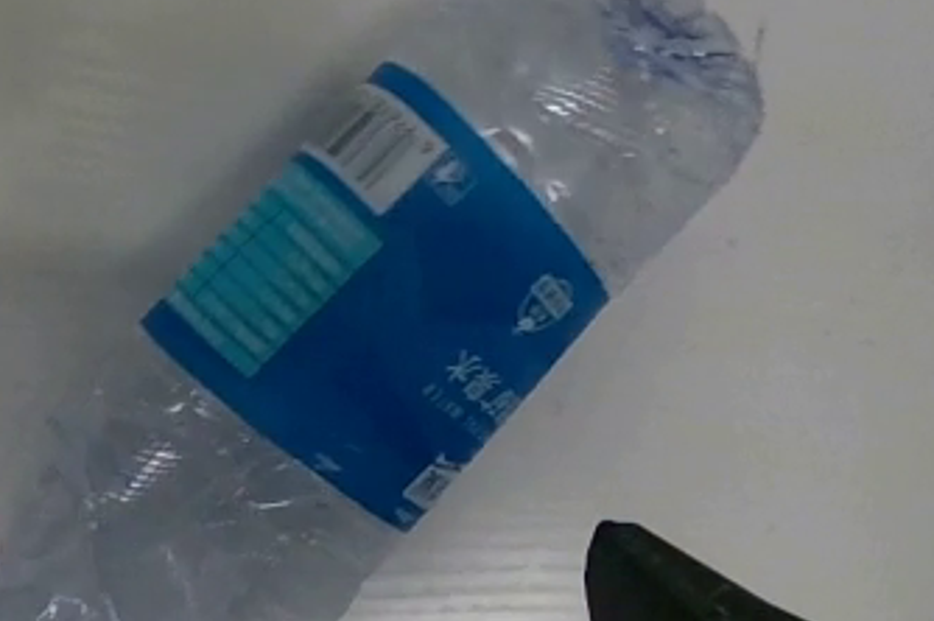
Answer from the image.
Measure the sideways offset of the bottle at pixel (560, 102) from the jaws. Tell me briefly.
Probably 4.6 centimeters right.
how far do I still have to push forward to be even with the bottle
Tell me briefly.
The bottle: 8.2 centimeters.
